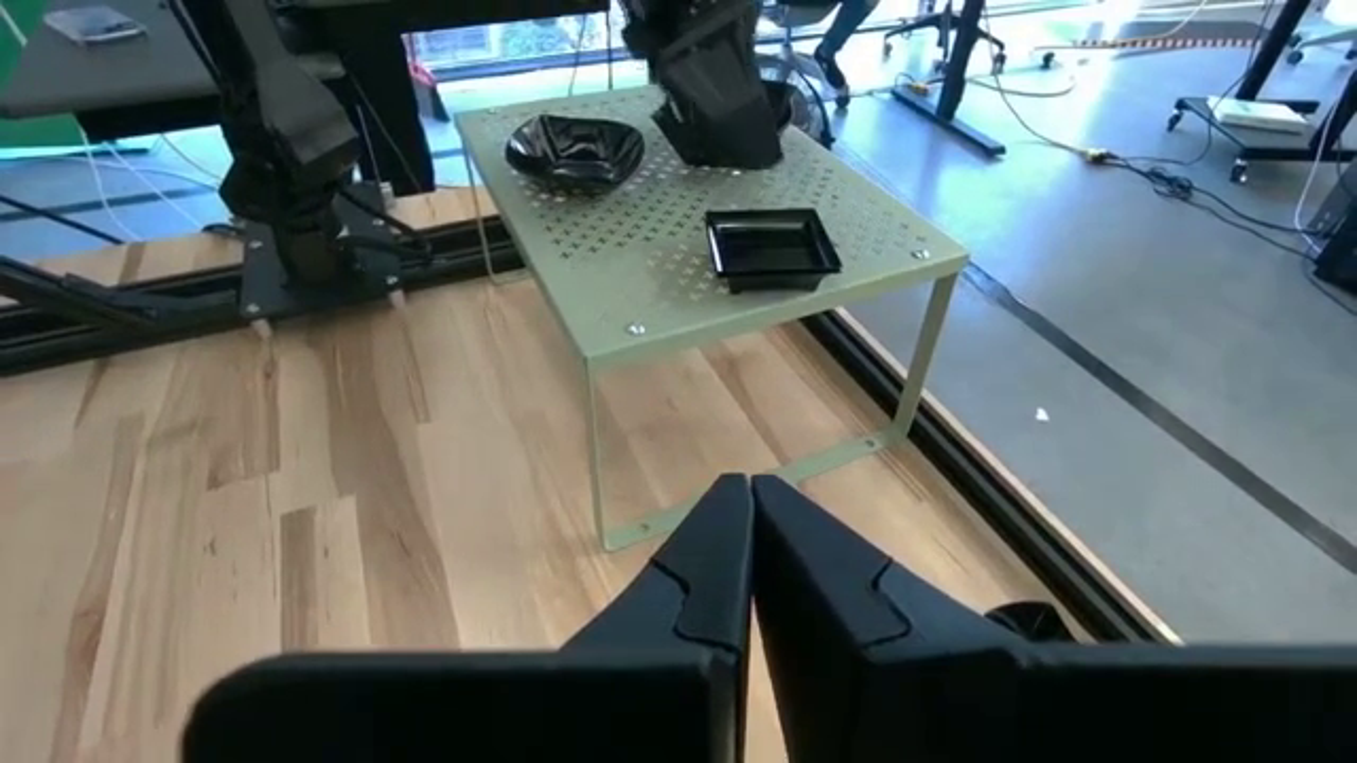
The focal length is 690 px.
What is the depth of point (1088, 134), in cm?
304.5
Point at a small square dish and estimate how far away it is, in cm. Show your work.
Position in the image: (770, 246)
Endpoints: (711, 251), (834, 248)
Size in pixels = √((834 - 711)² + (251 - 248)²) = 123 px
Physical size ≈ 6.4 cm
Distance = focal length × physical size / size in pixels = 690 × 6.4 / 123 = 35.9 cm
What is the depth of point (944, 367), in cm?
189.8
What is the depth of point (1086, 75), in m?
3.598
